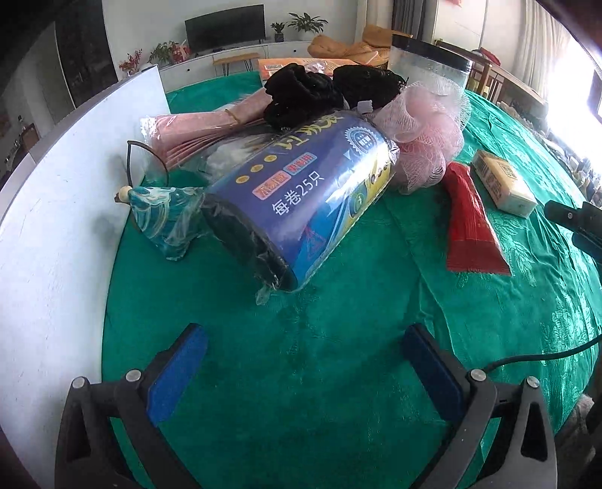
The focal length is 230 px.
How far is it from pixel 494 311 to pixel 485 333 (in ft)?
0.064

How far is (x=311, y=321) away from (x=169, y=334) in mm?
79

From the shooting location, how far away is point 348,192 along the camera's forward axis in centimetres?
10.6

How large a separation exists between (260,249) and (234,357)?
0.058m

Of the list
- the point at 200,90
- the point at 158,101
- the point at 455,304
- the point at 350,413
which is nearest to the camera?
the point at 350,413

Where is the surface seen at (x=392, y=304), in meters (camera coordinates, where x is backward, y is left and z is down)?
(-0.118, -0.048, 0.025)

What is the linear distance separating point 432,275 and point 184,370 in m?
0.143

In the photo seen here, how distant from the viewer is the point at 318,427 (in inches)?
3.40

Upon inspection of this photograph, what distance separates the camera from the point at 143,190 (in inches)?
4.15

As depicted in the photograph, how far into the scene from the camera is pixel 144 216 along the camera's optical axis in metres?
0.111

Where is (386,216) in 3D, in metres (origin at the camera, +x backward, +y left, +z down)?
(-0.151, -0.057, -0.029)

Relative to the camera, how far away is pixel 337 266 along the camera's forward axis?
0.131m

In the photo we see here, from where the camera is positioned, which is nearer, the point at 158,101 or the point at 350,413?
the point at 350,413

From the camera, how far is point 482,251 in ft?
0.353

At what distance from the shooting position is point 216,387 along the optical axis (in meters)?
0.095

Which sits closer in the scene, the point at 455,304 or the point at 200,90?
the point at 455,304

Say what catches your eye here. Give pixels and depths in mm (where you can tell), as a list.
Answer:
- white board (57, 226)
- green tablecloth (339, 376): 100 mm
- red packet (470, 222): 119 mm
- pink mesh sponge (425, 143)
- tissue pack (504, 184)

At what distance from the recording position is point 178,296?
12.1 cm
